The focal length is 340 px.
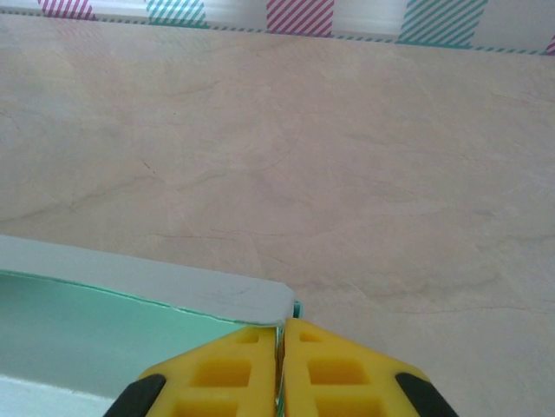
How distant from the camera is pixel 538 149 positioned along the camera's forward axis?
0.30 m

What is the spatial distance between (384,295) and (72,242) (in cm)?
22.4

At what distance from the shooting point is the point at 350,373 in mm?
71

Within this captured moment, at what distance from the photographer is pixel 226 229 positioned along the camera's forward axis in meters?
0.25

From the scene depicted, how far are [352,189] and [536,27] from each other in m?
0.34

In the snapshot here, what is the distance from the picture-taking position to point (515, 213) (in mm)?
256

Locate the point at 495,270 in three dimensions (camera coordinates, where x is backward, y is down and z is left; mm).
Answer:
(-227, 41, -150)

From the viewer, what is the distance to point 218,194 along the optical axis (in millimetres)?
275

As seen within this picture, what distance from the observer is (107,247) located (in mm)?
245

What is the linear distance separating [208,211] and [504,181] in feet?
0.79

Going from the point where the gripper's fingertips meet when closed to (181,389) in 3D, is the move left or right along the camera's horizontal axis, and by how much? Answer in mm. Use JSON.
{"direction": "left", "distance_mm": 18}

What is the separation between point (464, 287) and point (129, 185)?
0.26 m

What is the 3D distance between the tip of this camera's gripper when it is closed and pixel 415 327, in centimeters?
14.5

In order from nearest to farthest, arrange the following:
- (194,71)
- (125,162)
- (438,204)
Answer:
(438,204), (125,162), (194,71)

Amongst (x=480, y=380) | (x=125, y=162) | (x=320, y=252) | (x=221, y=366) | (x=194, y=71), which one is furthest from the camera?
(x=194, y=71)

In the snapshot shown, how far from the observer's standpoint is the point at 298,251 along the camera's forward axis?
9.45 inches

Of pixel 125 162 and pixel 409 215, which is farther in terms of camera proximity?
pixel 125 162

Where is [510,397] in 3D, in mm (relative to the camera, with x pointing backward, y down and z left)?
(-182, 101, -127)

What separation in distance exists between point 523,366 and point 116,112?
1.267ft

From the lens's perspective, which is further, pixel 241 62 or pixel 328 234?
pixel 241 62

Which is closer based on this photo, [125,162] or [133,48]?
[125,162]

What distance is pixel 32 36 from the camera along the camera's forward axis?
0.45m

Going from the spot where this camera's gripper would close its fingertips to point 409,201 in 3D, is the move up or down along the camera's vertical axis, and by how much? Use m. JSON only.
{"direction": "up", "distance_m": 0.042}

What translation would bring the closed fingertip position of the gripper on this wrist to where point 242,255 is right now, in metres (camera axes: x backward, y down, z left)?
(-0.146, -0.003, 0.023)

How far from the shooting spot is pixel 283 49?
0.41 meters

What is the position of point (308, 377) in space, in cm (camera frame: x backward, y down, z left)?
(-6.4, 3.1, -0.7)

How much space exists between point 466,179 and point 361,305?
14.8 centimetres
